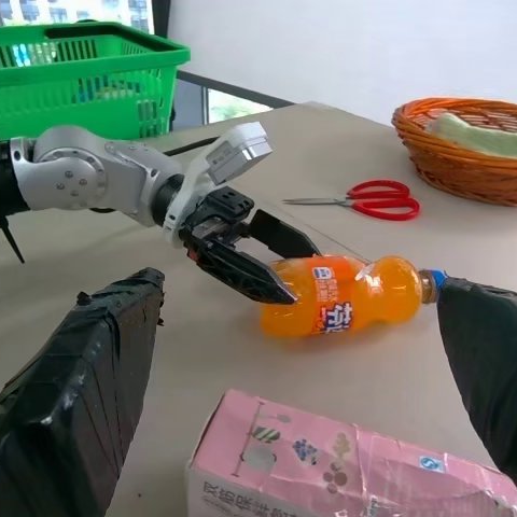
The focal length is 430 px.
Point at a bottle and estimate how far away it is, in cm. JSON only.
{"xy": [347, 293], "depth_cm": 30.8}
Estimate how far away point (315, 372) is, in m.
0.304
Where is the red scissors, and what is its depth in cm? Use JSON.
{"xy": [371, 196], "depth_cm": 52.3}
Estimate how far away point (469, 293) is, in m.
0.088
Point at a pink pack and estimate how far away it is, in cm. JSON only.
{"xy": [267, 460], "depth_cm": 19.9}
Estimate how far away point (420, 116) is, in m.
0.628
